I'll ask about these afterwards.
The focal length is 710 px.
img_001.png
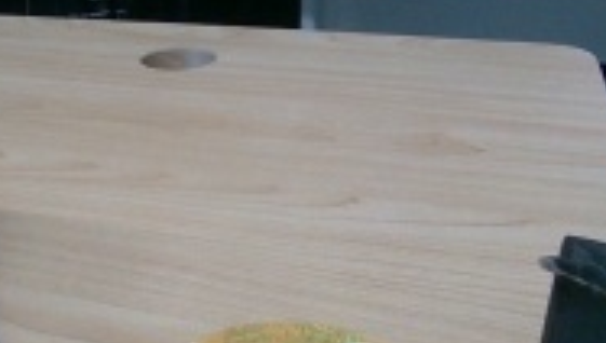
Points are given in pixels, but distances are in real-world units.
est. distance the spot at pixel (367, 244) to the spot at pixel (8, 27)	40.2cm
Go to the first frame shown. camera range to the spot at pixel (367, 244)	26.4cm
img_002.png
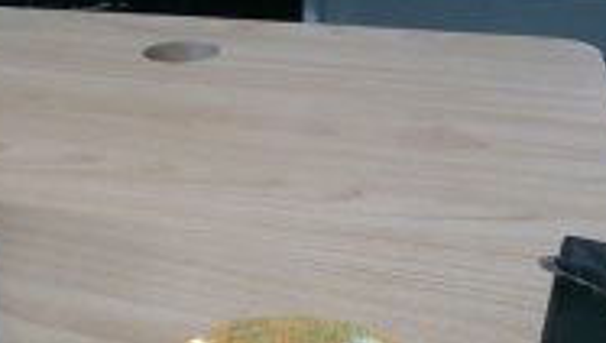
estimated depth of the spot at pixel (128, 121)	35.4cm
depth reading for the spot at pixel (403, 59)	45.7cm
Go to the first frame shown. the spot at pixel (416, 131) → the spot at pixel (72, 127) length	17.4cm
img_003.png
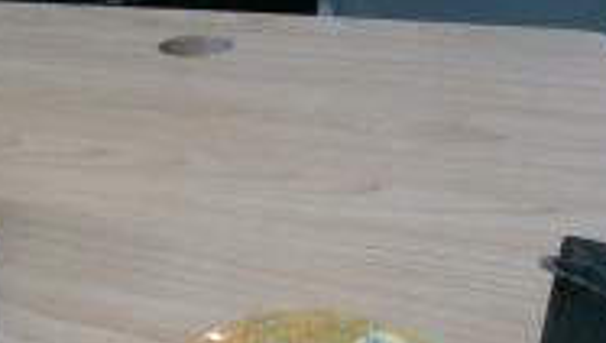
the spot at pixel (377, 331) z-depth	17.1cm
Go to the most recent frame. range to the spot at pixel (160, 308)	21.4cm
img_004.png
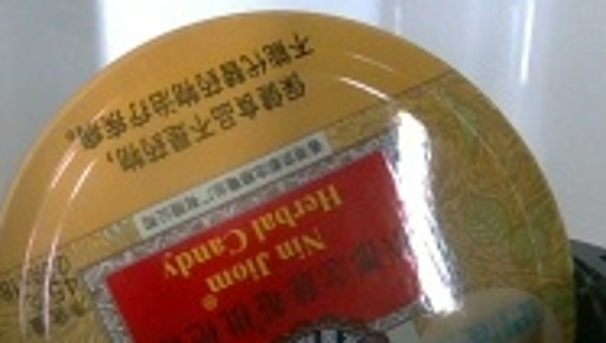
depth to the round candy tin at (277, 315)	7.4cm
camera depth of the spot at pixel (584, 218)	23.2cm
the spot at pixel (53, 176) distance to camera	7.1cm
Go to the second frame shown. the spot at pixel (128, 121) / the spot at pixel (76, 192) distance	7.7cm
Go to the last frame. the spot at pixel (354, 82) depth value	7.6cm
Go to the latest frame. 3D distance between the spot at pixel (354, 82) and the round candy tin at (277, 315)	2.6cm
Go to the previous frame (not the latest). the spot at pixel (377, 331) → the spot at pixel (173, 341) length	6.4cm
